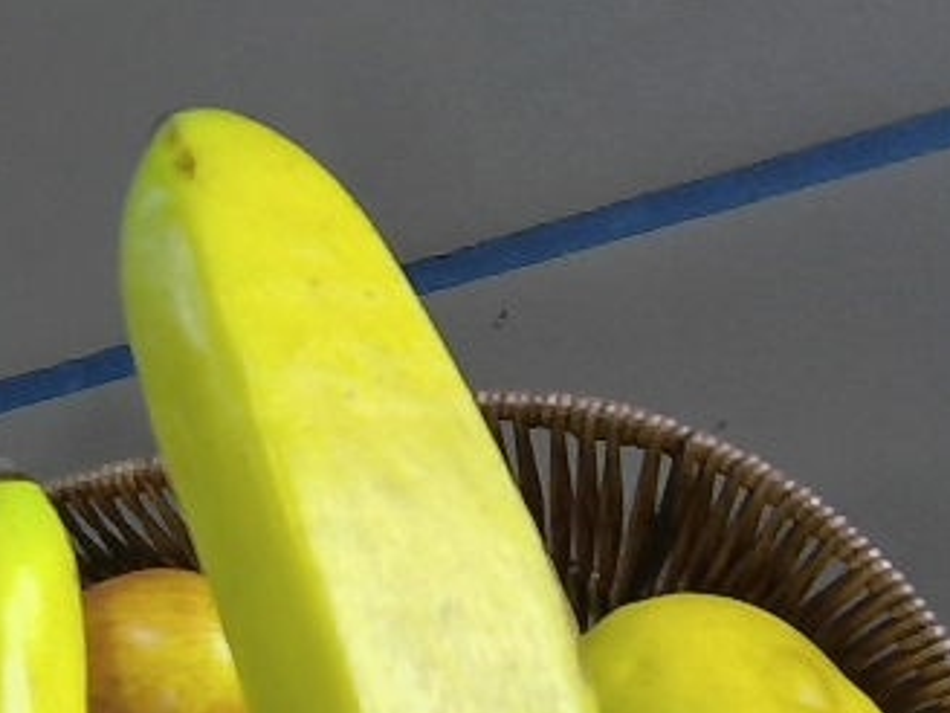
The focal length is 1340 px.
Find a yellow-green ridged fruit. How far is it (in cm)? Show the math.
Pixel: (398, 624)
Edge pixels: (247, 688), (563, 602)
Size in pixels = sqrt((563 - 247)**2 + (688 - 602)**2) = 327 px
True size ~ 3.3 cm
Distance from the camera = focal length * true size / size in pixels = 1340 * 3.3 / 327 = 13.5 cm
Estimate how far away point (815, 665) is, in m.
0.273
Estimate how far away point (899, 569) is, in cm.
31.9
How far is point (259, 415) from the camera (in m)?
0.132
